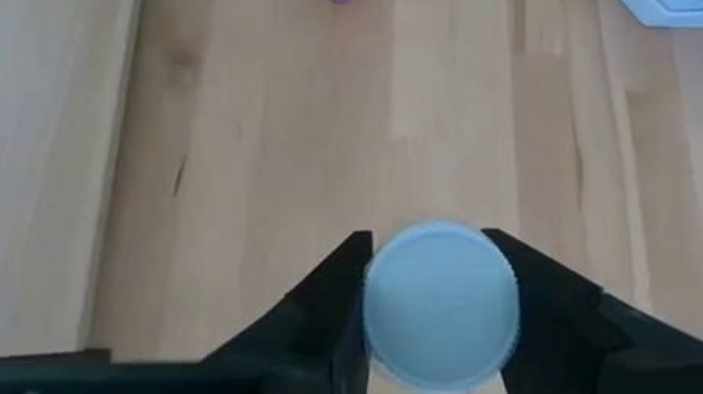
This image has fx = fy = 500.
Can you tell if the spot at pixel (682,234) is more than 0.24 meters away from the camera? yes
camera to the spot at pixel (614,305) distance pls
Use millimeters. 69 millimeters
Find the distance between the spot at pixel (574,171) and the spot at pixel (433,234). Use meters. 0.323 meters
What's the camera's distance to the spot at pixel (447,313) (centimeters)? 8.0 centimeters
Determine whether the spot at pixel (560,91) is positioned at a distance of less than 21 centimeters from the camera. no
